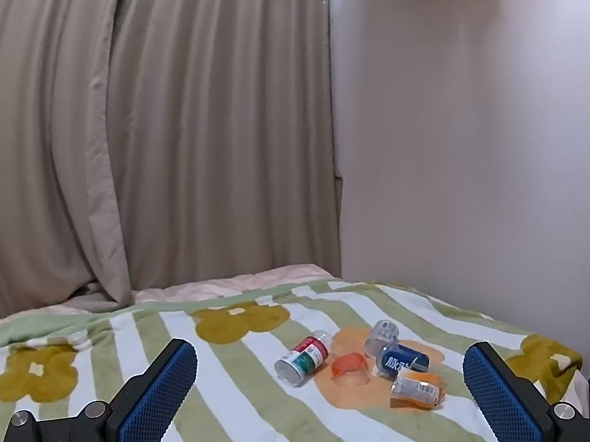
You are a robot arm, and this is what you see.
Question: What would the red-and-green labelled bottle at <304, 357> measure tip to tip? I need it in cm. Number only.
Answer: 12.0

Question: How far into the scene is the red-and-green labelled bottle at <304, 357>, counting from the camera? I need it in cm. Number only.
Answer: 58.0

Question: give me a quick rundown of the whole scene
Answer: A few small containers, including a labelled bottle, a dark blue can and some clear or orange translucent pieces, lie grouped on a bed. Closed curtains hang behind it and a plain wall is on the right. Two gripper fingers show at the bottom left and right.

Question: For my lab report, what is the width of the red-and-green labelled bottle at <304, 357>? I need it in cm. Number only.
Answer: 6.3

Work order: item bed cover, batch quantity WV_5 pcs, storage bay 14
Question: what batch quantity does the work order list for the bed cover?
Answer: The batch quantity listed is WV_5 pcs.

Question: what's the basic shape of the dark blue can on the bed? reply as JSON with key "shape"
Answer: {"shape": "cylinder"}

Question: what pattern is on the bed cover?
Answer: green and white stripes with large flowers

